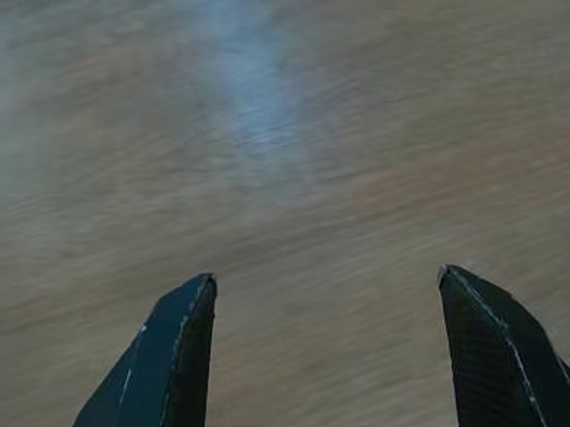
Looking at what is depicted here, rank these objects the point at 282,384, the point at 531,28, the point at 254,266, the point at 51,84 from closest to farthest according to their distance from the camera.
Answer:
the point at 282,384, the point at 254,266, the point at 531,28, the point at 51,84

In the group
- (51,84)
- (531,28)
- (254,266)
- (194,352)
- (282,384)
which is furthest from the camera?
(51,84)

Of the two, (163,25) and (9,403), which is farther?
(163,25)

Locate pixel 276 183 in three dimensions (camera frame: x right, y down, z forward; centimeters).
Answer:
(-0.4, -1.4, 27.4)

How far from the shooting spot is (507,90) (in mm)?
289

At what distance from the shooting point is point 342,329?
20.7cm

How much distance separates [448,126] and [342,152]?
5.0 cm

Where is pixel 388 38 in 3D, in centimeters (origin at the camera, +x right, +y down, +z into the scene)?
(6.1, -10.3, 34.9)

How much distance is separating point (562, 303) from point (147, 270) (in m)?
0.158

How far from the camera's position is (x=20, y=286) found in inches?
10.35

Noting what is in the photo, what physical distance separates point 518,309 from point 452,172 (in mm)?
172

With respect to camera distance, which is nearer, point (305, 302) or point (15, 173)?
point (305, 302)

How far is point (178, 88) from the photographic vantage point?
36.0cm

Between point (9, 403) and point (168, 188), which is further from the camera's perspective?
point (168, 188)

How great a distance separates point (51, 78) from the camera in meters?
0.409

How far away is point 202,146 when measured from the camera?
0.309 metres

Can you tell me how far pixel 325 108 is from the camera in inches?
12.20

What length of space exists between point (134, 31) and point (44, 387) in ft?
0.959

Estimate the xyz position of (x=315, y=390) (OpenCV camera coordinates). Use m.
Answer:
(0.010, 0.057, 0.192)

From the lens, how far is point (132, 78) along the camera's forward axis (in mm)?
383

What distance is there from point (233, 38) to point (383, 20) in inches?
3.84

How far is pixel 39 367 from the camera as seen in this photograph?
9.01 inches

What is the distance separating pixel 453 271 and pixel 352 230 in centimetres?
13.4
